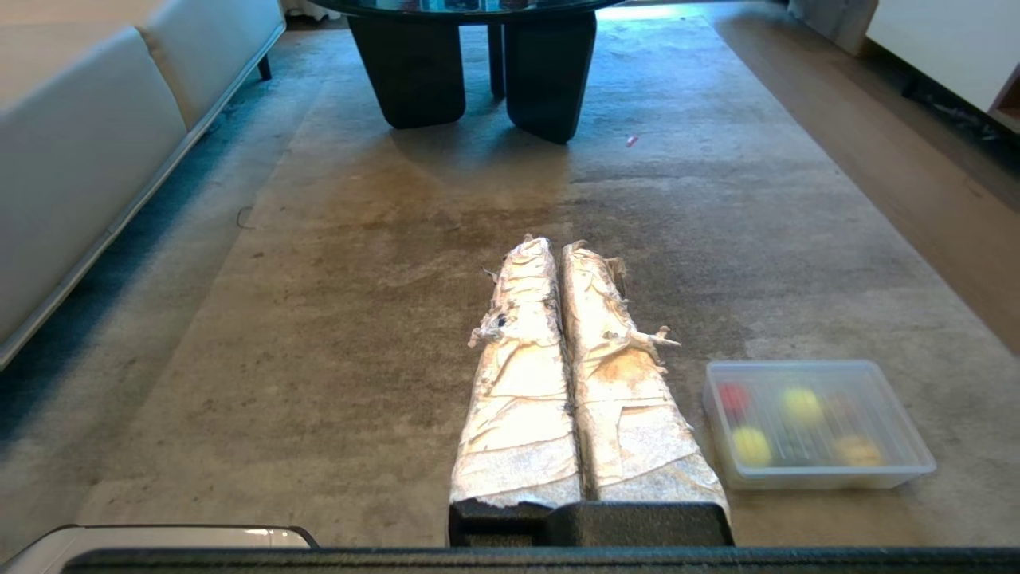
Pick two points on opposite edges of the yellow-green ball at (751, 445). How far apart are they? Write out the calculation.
Physical span ≈ 5.6 cm
Edge pixels: (747, 426), (756, 466)
Apparent span = √((756 - 747)² + (466 - 426)²) = 41 px
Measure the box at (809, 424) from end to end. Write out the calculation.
Physical span ≈ 31.0 cm
Edge pixels: (712, 425), (912, 424)
Apparent span = √((912 - 712)² + (425 - 424)²) = 200 px
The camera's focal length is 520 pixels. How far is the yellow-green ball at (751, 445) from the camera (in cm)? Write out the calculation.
Distance from the camera = focal length · physical span / apparent span = 520 · 5.6 / 41 = 71.0 cm
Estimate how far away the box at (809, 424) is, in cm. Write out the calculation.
Distance from the camera = focal length · physical span / apparent span = 520 · 31.0 / 200 = 80.6 cm
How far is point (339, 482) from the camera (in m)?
0.765
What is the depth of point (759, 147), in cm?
140.6
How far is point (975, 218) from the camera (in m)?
1.150
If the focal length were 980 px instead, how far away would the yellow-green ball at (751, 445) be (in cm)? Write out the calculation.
Distance from the camera = focal length · physical span / apparent span = 980 · 5.6 / 41 = 133.9 cm
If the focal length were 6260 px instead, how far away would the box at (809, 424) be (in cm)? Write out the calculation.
Distance from the camera = focal length · physical span / apparent span = 6260 · 31.0 / 200 = 970.3 cm
